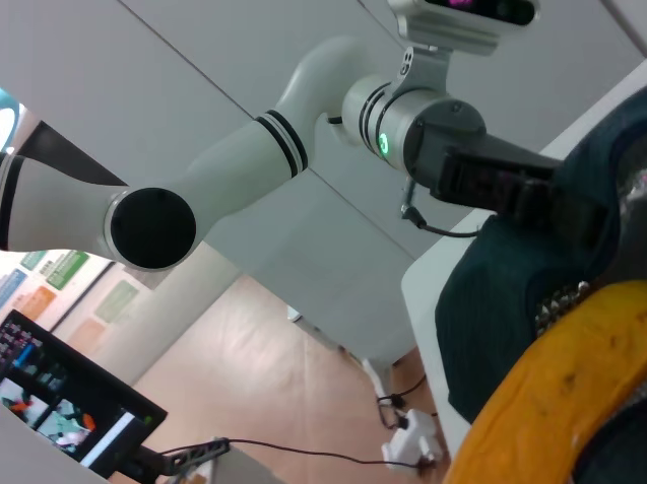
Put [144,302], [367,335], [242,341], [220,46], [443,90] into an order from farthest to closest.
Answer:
[144,302] → [242,341] → [367,335] → [220,46] → [443,90]

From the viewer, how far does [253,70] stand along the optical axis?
1.44 m

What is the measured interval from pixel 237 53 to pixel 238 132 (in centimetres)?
97.6

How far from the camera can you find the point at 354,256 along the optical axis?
168.4 centimetres

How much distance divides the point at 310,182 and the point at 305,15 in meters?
0.41

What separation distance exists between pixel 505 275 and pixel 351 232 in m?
1.38

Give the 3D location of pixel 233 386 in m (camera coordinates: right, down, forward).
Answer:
(-0.396, 0.633, 2.708)

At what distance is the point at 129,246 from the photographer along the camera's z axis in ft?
1.49

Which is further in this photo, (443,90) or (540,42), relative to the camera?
(540,42)

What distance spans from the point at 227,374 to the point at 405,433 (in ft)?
4.82

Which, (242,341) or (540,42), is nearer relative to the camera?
(540,42)

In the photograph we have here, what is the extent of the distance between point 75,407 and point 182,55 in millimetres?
796

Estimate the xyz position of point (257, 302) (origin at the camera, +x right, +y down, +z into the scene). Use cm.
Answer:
(-34.0, 31.4, 316.8)

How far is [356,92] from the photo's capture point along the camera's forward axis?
0.48m

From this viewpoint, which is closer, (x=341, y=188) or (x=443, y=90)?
(x=443, y=90)

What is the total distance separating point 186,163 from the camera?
156.3 cm

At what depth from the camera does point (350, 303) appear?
1.77 metres

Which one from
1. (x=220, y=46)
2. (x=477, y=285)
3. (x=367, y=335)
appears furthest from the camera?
(x=367, y=335)

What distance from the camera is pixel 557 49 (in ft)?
4.52

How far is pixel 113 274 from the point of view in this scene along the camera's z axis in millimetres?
4281

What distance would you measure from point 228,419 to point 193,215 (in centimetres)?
221.4

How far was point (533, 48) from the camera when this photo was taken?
137.9cm

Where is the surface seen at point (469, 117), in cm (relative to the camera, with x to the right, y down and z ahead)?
(9.1, -7.7, 38.1)
